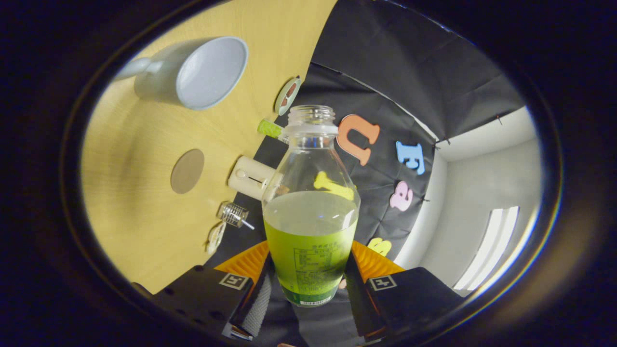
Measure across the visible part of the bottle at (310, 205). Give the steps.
True span ≈ 6.2 cm
Edge pixels: (263, 195), (358, 216)
Apparent span = √((358 − 263)² + (216 − 195)²) = 97 px
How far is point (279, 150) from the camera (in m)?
0.77
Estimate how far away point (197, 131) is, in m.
0.24
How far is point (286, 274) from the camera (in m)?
0.10
